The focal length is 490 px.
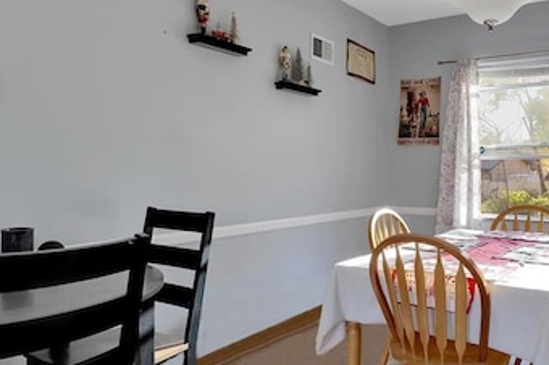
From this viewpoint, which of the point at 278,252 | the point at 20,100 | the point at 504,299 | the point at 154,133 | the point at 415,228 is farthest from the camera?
the point at 415,228

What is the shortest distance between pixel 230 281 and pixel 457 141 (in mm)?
2197

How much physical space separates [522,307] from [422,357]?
0.43 metres

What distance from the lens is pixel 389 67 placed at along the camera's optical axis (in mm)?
4560

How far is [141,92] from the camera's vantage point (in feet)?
8.73

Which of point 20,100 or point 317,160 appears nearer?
point 20,100

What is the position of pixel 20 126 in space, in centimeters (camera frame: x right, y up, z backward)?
(-101, 23, -224)

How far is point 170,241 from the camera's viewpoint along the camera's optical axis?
277cm

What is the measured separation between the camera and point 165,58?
276 centimetres

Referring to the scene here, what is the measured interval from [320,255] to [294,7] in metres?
1.88

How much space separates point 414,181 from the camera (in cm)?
439

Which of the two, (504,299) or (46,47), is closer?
(504,299)

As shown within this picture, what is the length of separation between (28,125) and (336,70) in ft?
7.79

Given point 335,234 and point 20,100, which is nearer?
point 20,100

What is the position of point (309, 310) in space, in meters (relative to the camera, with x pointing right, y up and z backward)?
(0.29, -0.98, -3.78)

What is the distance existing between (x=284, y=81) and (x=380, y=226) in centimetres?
128

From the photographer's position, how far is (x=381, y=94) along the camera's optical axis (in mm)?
4526

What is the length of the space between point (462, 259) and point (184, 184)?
1740 millimetres

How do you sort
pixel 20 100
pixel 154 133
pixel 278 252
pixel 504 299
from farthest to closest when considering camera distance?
1. pixel 278 252
2. pixel 154 133
3. pixel 20 100
4. pixel 504 299

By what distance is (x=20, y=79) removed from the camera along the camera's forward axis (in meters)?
2.25

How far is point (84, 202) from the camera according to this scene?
245 centimetres

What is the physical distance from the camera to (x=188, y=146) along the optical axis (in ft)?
9.49

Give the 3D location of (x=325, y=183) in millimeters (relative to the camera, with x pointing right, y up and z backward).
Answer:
(425, -6, -3916)
